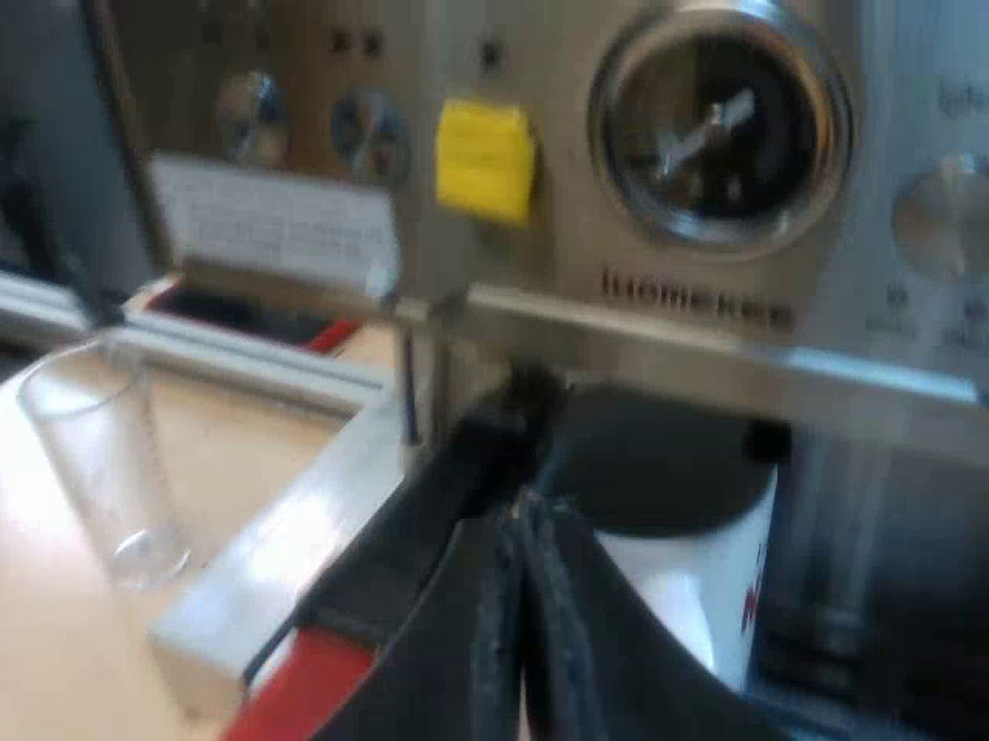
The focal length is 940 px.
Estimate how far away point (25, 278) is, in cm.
69.6
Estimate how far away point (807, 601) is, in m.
0.361
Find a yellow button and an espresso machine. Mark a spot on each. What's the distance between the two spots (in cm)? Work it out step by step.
Yellow button: pixel (486, 147), depth ≈ 18.4 cm
Espresso machine: pixel (702, 204), depth ≈ 17.6 cm
Offset in the image plane ≈ 4.2 cm
Depth offset = 18.4 − 17.6 = 0.8 cm
Straight-line distance = √(offset in the image plane² + depth offset²) = √(4.2² + 0.8²) = 4.3 cm
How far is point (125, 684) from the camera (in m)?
0.425
